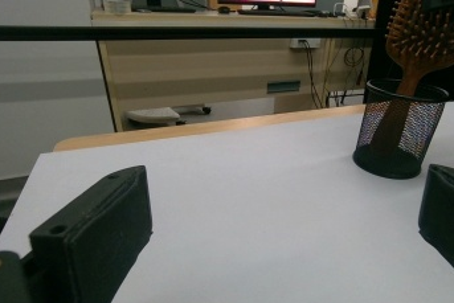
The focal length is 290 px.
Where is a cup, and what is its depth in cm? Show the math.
Pixel: (401, 117)
Edge pixels: (390, 178), (406, 97)
Size in the image = √((406 − 390)² + (178 − 97)²) = 83 px
Physical size ≈ 9.5 cm
Distance from the camera = focal length × physical size ÷ size in the image = 290 × 9.5 ÷ 83 = 33.2 cm
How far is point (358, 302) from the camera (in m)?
0.193
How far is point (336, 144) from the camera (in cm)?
41.5
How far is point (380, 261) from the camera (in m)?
0.225
